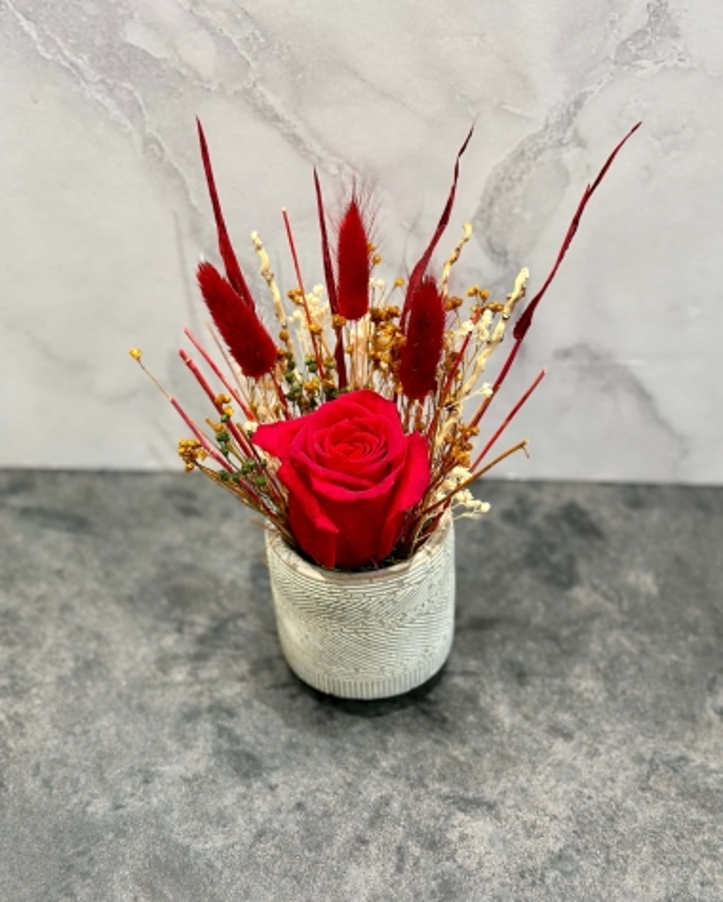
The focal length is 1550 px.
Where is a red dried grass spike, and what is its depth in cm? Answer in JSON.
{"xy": [567, 240], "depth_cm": 59.7}
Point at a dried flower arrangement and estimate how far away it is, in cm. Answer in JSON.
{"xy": [352, 387], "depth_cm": 65.5}
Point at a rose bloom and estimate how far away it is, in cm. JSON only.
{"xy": [349, 476], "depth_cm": 58.7}
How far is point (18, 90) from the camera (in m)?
0.692
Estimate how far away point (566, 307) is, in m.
0.737
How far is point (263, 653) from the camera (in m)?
0.717
